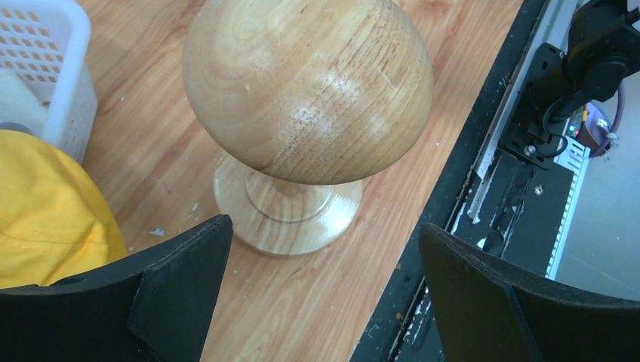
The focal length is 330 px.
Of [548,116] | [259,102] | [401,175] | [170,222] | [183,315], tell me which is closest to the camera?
[183,315]

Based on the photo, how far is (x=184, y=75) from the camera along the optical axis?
147mm

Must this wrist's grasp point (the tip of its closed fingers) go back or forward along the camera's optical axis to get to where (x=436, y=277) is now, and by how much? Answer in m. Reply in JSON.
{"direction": "back", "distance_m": 0.029}

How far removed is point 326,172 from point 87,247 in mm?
154

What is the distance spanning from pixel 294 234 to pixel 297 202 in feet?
0.106

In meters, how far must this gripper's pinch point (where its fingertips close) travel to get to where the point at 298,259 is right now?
0.197

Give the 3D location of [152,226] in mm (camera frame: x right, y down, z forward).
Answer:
(-172, 42, 322)

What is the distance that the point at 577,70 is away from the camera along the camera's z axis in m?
0.342

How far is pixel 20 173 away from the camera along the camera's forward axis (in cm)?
18.7

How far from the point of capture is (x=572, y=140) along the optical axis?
17.10 inches

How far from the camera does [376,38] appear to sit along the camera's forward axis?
0.459 feet

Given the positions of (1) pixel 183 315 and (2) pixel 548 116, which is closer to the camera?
(1) pixel 183 315

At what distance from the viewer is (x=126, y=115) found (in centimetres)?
35.3

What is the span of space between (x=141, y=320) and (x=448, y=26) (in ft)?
1.695

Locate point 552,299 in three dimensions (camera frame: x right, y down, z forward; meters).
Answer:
(0.043, 0.022, 0.061)

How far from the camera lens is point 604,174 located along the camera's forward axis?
42.3cm

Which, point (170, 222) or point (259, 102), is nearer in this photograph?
point (259, 102)

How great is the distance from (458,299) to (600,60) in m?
0.354

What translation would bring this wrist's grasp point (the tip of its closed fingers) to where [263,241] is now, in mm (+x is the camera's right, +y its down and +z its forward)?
(-60, 37, 168)

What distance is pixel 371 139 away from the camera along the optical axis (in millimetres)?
139

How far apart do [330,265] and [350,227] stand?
45mm

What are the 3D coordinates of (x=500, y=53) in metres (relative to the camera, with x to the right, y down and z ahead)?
(0.255, -0.192, 0.471)

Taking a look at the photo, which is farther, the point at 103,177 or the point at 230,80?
the point at 103,177

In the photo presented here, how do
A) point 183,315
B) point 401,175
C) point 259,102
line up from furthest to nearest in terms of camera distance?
point 401,175 > point 259,102 > point 183,315

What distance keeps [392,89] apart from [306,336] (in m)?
0.259

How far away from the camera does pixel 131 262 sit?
0.290ft

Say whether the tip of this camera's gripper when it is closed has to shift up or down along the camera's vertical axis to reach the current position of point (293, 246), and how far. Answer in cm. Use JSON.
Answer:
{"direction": "down", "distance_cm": 4.3}
